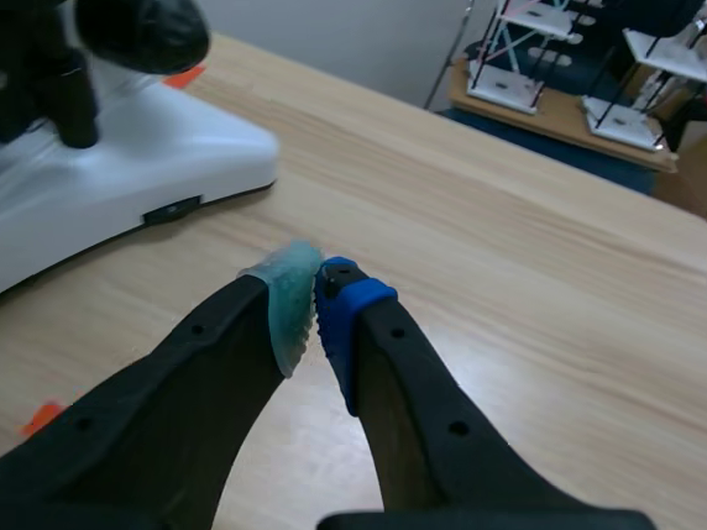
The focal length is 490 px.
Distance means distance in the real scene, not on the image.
**Question:** Please determine how far apart the point at [676, 250] and the point at [181, 298] are. Tell me briefly.
**Answer:** Straight line: 0.428 m.

**Question:** Estimate depth: the point at [43, 360]. Answer in a sentence.
**Answer:** The point at [43, 360] sits about 0.272 m away.

**Question:** Is the point at [355, 189] nearer to the camera than the point at [0, 387], or the other way round? Tell me briefly.
**Answer:** Closer: the point at [0, 387]

**Question:** Compute the depth of the point at [181, 298] in camera coordinates. Answer in a sentence.
**Answer:** It's roughly 0.313 m from the lens.

